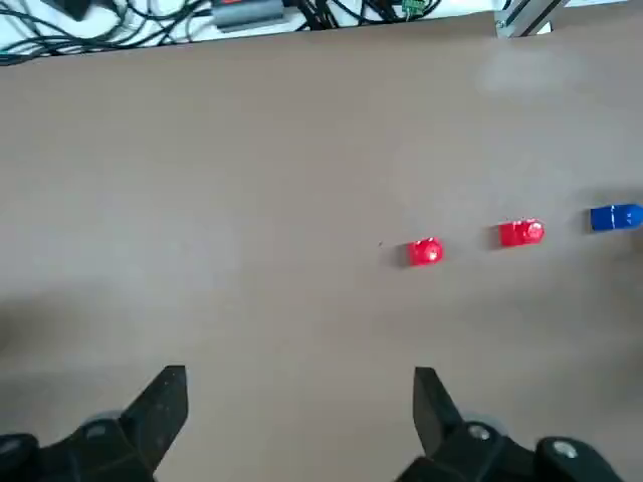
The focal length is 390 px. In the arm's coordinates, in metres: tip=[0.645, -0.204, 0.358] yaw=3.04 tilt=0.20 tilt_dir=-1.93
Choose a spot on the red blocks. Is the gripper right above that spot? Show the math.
Red blocks: at (426, 251)
Going straight down, the gripper lands at: (308, 301)
Gap right in the image ≈ 0.144 m
Gap up in the image ≈ 0.064 m
Image right, in the arm's axes = (cos(yaw), sin(yaw)) = (cos(3.04), sin(3.04)) = (-0.995, 0.101)
Image up, in the arm's axes = (-sin(yaw), cos(yaw)) = (-0.101, -0.995)
Move = gap right × image right + gap up × image up = 0.144 × (-0.995, 0.101) + 0.064 × (-0.101, -0.995) = (-0.150, -0.049) m
Goal = tip + move = (0.645, -0.204) + (-0.150, -0.049) = (0.495, -0.253) m
Length of the move = √((-0.150)² + (-0.049)²) = 0.158 m
Lined up (within 0.02 m)? 0.158 ≥ 0.02, so no
